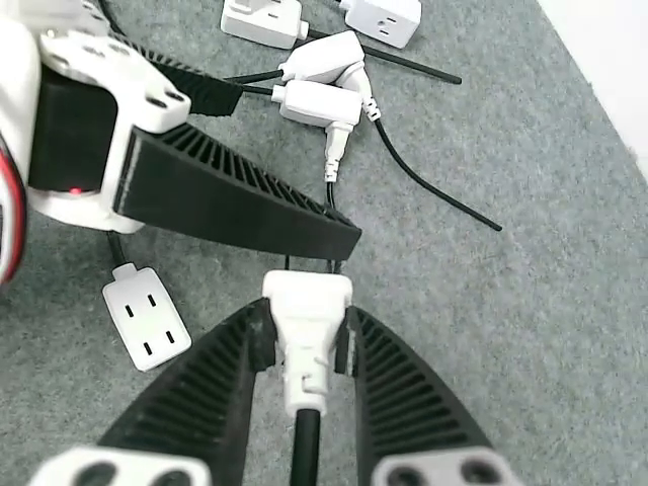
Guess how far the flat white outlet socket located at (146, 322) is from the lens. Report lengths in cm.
23.7 cm.
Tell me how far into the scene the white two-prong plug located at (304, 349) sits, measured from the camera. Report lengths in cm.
12.0 cm.
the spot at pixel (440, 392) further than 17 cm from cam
No.
